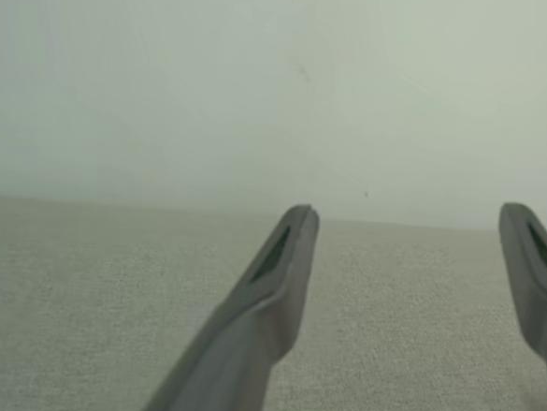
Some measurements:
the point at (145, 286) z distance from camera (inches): 12.0
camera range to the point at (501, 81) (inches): 23.9
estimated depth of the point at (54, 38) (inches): 21.6
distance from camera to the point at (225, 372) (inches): 2.8
